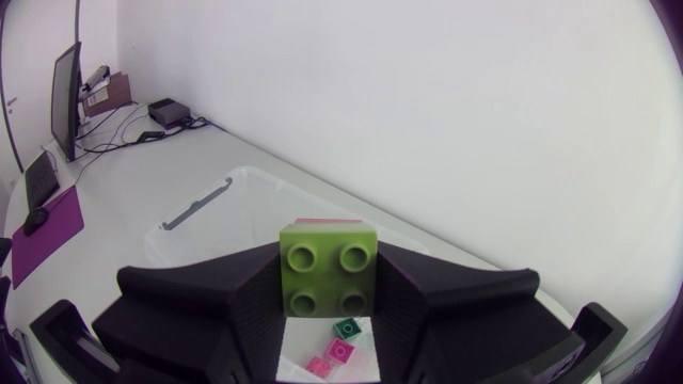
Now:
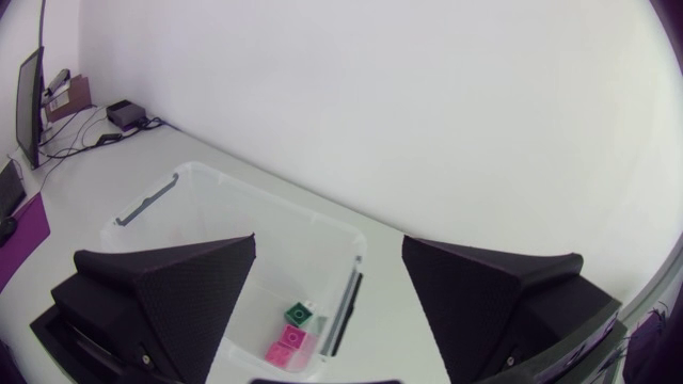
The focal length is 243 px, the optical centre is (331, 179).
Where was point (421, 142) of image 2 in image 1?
[478, 155]
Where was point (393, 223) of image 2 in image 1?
[444, 236]
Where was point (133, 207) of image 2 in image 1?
[181, 211]
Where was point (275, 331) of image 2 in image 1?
[321, 344]
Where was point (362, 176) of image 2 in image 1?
[416, 187]
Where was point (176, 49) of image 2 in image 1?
[223, 49]
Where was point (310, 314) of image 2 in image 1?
[359, 329]
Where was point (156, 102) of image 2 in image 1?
[199, 102]
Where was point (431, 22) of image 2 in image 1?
[490, 33]
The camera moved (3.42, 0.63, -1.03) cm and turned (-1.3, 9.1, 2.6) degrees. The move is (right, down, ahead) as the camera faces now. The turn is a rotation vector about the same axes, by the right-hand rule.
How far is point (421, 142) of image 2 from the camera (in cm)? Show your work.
In image 1: (478, 155)
Lens distortion: too large to triangulate
Depth ~ 44.3 cm
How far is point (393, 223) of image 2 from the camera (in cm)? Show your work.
In image 1: (444, 236)
Lens distortion: too large to triangulate
Depth ~ 56.0 cm
